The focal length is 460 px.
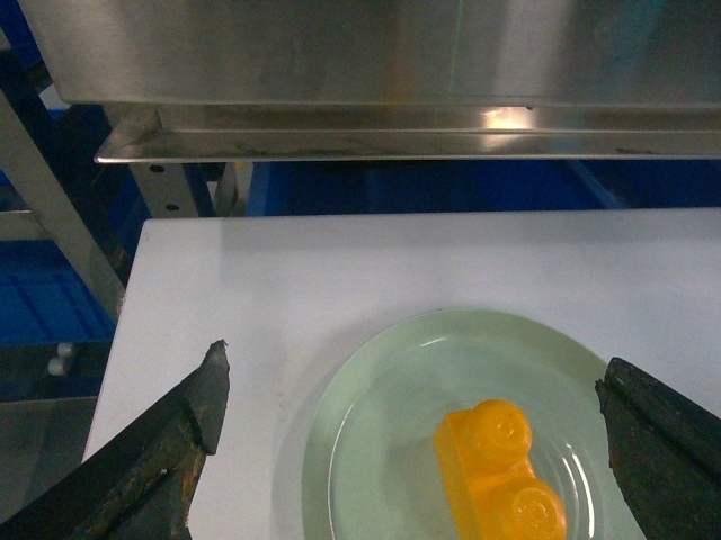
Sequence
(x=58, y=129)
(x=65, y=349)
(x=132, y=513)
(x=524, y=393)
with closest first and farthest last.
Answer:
1. (x=132, y=513)
2. (x=524, y=393)
3. (x=58, y=129)
4. (x=65, y=349)

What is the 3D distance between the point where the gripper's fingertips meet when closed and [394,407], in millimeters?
146

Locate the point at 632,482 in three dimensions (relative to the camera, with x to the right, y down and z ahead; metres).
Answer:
(0.050, 0.039, 0.086)

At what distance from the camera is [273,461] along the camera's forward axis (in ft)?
0.731

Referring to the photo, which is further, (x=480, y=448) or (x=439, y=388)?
(x=439, y=388)

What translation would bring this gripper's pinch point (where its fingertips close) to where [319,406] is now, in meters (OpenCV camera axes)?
(-0.034, 0.041, 0.124)

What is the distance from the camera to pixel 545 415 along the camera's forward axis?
243mm

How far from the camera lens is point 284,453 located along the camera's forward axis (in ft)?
0.738

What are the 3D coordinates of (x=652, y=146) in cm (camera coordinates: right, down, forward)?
(16.4, -7.7, 26.2)

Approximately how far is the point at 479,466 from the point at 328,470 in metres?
0.076

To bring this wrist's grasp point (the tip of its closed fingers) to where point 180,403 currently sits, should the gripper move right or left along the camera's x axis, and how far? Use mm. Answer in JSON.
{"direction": "left", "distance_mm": 43}

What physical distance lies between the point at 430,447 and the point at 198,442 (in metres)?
0.165

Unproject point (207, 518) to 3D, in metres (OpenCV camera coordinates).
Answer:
(-0.074, 0.110, 0.208)

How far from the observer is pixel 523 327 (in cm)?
26.0

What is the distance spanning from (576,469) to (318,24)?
0.799 ft

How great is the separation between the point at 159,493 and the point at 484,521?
0.444ft

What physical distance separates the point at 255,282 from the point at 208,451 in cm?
20.3

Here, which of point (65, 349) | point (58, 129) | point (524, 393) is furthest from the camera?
point (65, 349)

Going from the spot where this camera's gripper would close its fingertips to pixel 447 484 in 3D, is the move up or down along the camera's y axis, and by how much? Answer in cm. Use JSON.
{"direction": "down", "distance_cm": 7.1}

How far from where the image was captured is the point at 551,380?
0.254 metres

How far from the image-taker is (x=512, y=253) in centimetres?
31.7

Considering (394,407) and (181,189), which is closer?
(394,407)

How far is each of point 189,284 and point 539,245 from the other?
0.237m

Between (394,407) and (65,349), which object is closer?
(394,407)

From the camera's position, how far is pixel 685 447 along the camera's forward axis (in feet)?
0.255

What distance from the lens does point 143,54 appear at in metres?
0.198

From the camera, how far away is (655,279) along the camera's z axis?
0.313m
